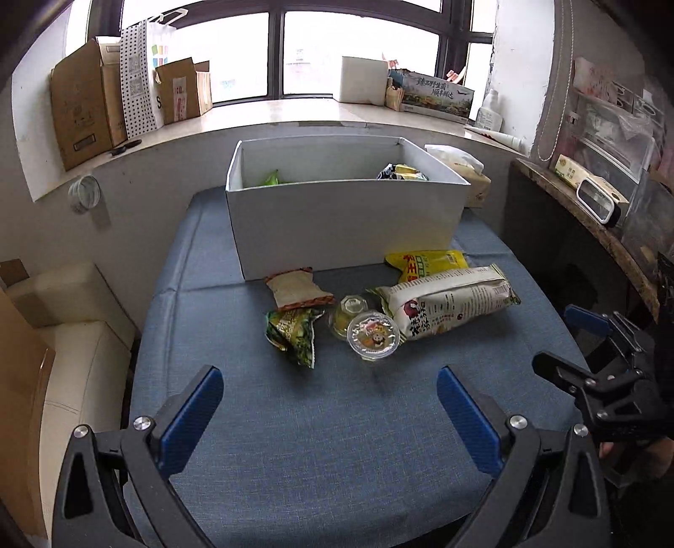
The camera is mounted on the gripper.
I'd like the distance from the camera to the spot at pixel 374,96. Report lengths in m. 0.691 meters from the camera.
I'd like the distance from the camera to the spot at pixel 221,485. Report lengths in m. 0.153 meters from the camera.
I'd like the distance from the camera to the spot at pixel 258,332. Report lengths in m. 0.258 meters from the camera.
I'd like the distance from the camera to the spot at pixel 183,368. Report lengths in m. 0.220 meters from the camera.
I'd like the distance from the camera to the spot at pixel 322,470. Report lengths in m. 0.172 meters from the camera.
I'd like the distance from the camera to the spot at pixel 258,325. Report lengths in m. 0.264 meters from the camera.
